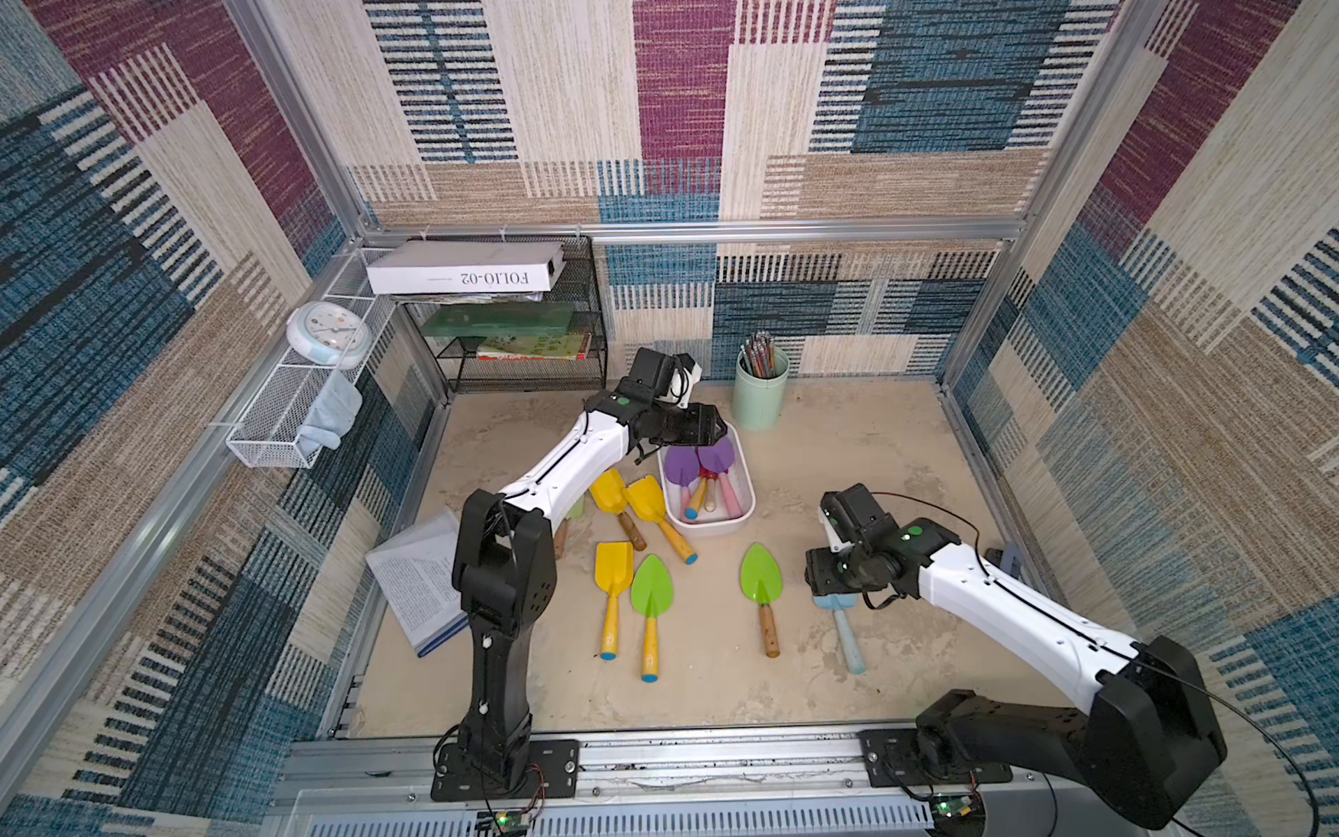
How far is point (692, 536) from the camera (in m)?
0.975
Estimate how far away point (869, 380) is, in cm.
127.1
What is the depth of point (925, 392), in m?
1.232
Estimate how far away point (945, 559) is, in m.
0.562
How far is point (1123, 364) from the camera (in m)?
0.781
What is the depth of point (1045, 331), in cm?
94.7
